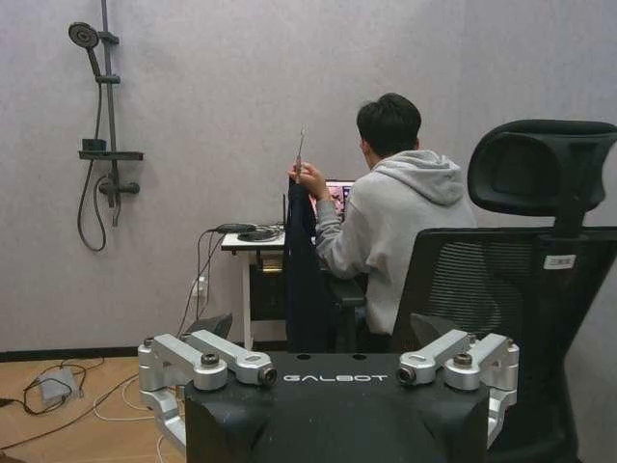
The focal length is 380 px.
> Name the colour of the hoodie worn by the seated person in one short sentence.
The hoodie is light grey.
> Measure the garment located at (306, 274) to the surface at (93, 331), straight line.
1.60 m
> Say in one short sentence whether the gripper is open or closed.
The gripper is open, with its two sides spread wide apart.
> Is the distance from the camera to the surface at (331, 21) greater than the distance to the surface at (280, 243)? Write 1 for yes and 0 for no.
1
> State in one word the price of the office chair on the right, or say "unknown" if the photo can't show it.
Unknown
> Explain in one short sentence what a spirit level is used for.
A spirit level is used to check whether a surface is perfectly horizontal or vertical.
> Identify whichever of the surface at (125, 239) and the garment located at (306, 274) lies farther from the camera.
The surface at (125, 239), it's more distant.
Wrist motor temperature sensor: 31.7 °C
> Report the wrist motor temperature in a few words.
It reads 31.7 °C.
